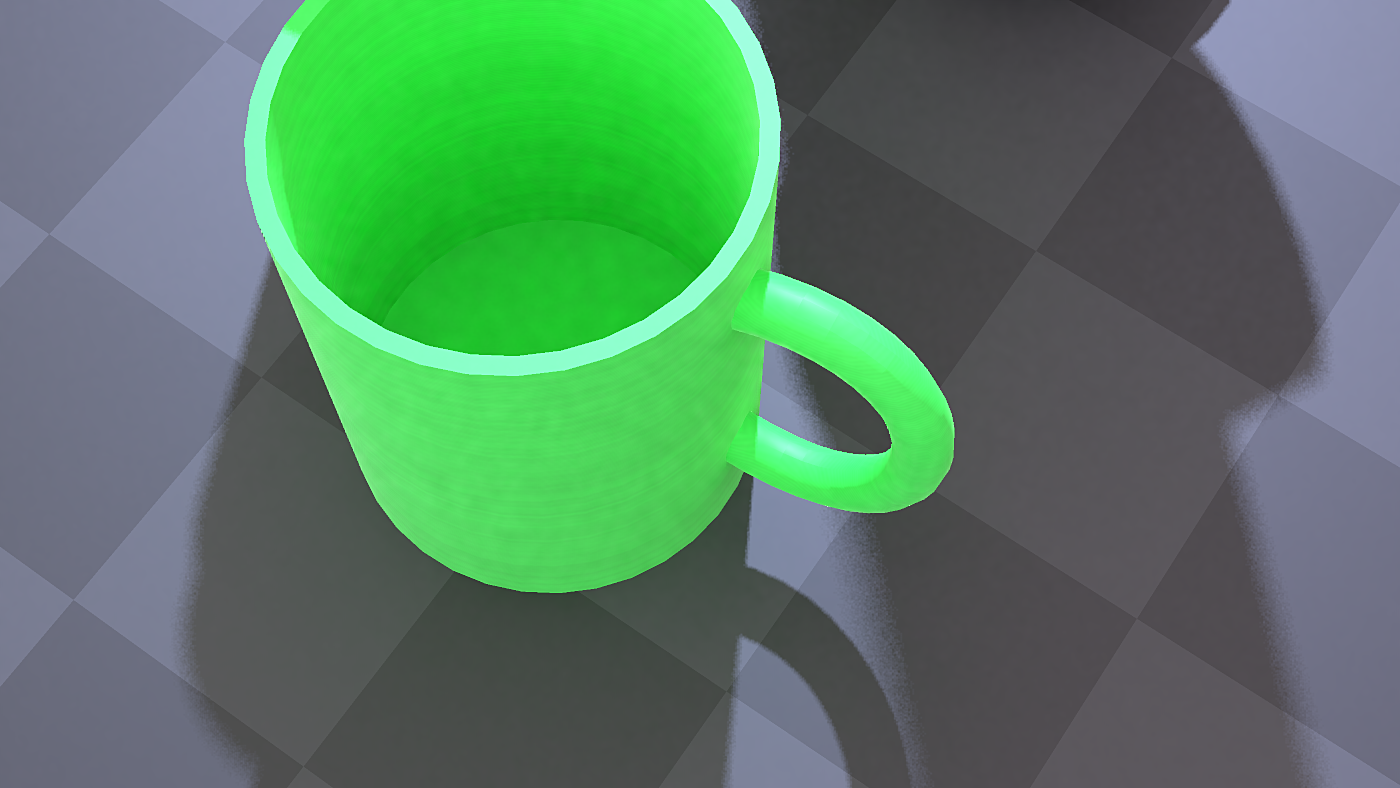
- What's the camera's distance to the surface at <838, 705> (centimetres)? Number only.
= 36.7
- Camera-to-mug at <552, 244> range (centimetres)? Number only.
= 39.8
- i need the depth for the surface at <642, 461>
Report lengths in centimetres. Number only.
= 32.6
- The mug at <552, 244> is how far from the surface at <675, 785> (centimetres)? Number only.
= 10.7
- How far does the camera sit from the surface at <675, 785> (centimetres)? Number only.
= 36.2
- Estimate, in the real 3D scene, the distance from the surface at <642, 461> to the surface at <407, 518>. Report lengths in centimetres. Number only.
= 5.8
